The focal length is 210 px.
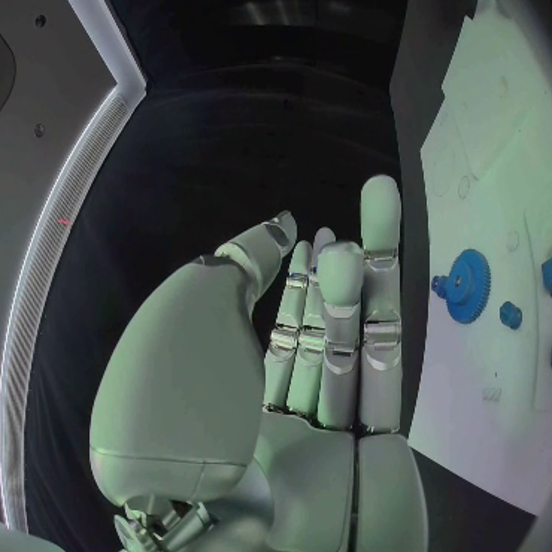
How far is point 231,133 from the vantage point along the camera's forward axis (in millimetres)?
788

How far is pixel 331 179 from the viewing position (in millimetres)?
645

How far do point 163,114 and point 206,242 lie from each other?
3.002ft

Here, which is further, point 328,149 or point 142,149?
point 142,149

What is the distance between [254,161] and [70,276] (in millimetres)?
1097

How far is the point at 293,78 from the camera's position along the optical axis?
859 millimetres

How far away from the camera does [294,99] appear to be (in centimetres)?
80.9

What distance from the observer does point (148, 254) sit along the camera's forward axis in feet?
2.204

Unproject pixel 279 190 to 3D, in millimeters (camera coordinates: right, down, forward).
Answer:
(16, -231, 659)

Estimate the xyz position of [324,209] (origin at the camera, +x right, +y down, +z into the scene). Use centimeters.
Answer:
(15.3, -16.6, 61.4)

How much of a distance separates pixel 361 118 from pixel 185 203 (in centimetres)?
77.5

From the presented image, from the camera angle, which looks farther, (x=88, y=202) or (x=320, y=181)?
(x=88, y=202)

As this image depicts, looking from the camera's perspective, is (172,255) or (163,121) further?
(163,121)

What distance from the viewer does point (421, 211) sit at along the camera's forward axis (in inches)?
11.68

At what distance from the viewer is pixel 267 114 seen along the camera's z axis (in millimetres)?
797

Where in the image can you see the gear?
[475,285]

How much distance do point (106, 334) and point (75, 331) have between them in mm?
284

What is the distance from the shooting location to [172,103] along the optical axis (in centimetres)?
99.4
